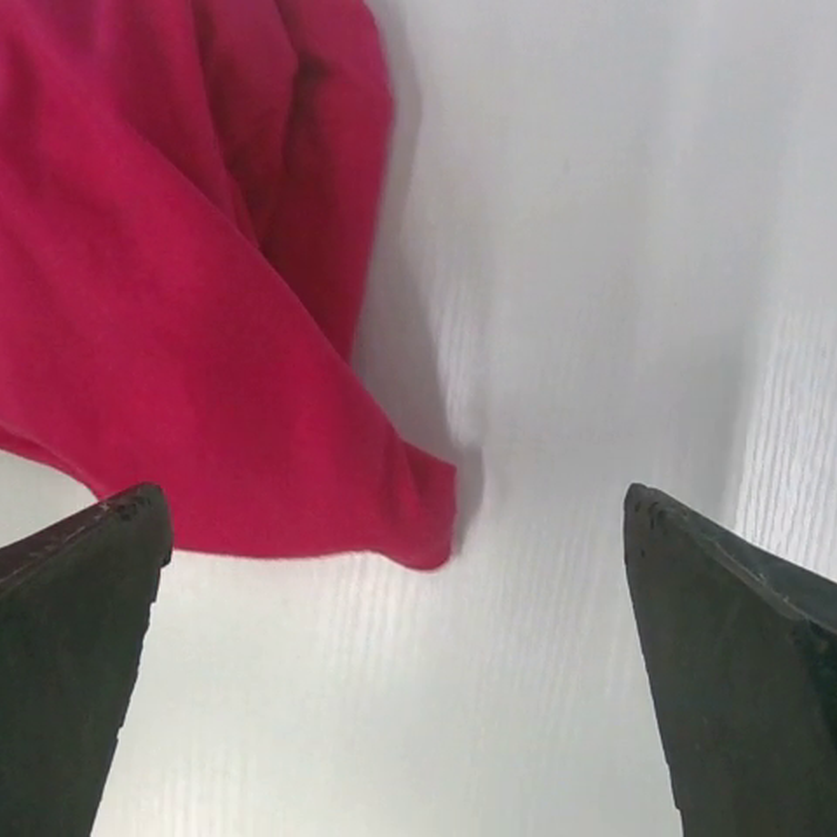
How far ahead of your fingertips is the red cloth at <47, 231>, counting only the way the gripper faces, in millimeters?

87

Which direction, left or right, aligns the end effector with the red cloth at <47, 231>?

left

